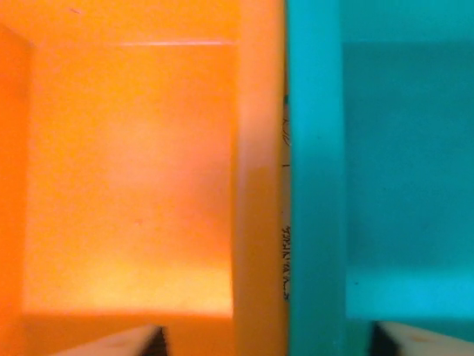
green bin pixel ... <436, 157>
